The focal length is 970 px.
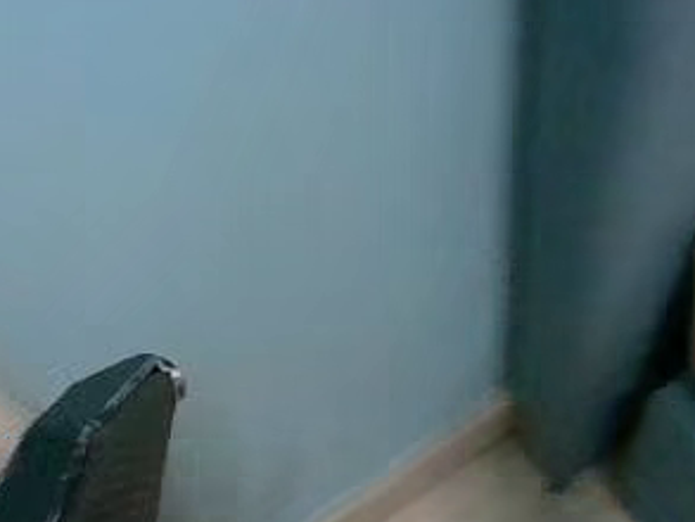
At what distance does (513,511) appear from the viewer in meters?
0.849

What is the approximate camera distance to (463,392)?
0.861 metres

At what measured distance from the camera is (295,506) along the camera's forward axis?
2.729 ft

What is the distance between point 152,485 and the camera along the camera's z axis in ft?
0.347

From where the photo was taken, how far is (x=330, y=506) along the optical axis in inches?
33.71

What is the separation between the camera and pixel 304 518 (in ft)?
2.789

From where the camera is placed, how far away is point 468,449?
2.829ft

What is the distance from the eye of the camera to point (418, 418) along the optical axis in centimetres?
83.9

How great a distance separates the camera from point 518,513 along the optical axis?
847 mm

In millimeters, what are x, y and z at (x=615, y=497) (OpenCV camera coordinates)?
(232, 204, 824)

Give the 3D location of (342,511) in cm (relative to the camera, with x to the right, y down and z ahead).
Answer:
(-0.4, 22.2, 85.6)
